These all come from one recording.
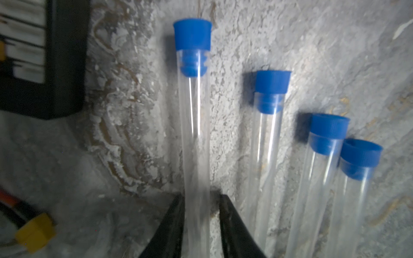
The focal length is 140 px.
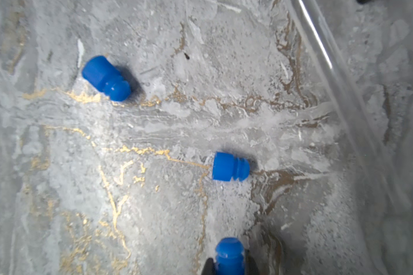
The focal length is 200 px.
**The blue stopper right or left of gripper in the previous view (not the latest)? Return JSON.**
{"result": "right"}

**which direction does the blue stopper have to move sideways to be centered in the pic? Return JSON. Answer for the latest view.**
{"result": "right"}

